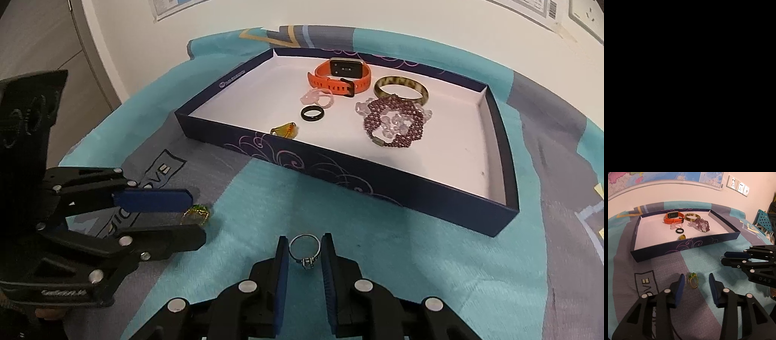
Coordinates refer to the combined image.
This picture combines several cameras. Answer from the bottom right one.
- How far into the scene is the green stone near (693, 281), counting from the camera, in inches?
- about 5.1 inches
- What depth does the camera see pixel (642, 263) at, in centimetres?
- about 13.6 centimetres
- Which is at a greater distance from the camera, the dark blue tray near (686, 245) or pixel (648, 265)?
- the dark blue tray near (686, 245)
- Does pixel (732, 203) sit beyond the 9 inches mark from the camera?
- yes
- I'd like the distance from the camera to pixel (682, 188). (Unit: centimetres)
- about 26.6 centimetres
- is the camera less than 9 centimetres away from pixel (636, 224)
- no
